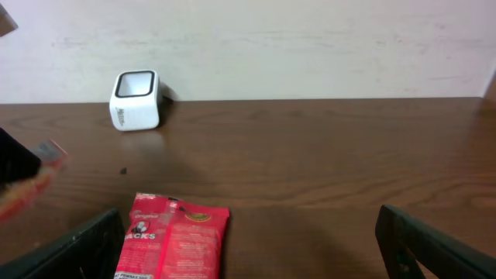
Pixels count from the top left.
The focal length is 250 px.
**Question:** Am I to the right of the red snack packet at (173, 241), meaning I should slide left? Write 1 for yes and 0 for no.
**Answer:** 1

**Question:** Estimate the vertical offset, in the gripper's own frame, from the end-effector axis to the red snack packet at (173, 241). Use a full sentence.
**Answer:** The TCP, moving up or down in the tool frame to center on the red snack packet at (173, 241), needs to go 11.6 centimeters down.

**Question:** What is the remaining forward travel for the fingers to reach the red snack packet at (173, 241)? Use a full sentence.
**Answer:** In the gripper's forward direction, the gap from the tips to the red snack packet at (173, 241) measures 10.3 centimeters.

